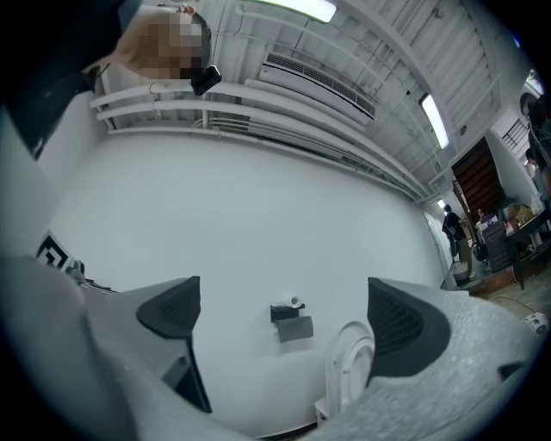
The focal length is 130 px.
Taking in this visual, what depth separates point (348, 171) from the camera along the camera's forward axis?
1.715 m

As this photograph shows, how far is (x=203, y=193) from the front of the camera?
0.869m

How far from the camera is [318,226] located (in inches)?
40.95

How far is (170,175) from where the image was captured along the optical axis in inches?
33.48

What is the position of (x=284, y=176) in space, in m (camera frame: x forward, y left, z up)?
(1.208, -0.077, 0.393)

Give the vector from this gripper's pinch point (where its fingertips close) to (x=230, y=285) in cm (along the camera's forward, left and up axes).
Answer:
(53.8, 24.7, -32.3)

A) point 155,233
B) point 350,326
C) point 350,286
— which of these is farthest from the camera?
point 350,286

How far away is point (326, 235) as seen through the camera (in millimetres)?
1017

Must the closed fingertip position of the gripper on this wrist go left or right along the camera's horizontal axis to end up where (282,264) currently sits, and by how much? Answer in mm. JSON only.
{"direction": "right", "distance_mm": 47}

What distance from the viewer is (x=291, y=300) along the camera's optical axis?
586 mm

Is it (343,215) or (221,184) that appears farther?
(343,215)

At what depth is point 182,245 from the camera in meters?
0.663

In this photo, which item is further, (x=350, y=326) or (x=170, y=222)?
(x=170, y=222)

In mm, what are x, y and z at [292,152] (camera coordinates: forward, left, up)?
(1331, -173, 714)

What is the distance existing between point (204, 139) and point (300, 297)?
64.49 inches

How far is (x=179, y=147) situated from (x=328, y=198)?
1565 mm

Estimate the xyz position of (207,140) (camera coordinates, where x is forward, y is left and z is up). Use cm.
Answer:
(114.8, 71.4, 79.5)

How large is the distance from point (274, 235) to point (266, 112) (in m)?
1.099

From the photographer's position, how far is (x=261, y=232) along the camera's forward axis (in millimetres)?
860

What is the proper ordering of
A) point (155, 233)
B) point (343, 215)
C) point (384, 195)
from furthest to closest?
point (384, 195)
point (343, 215)
point (155, 233)

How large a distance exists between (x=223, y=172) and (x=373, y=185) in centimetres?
220.5

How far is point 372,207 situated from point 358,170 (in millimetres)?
540

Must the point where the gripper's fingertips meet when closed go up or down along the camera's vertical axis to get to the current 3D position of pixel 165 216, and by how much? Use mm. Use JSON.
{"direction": "up", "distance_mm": 57}

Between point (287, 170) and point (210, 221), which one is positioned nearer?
point (210, 221)

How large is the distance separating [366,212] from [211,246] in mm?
1620

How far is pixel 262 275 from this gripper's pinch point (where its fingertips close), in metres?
0.687

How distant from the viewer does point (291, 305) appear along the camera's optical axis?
0.570 m
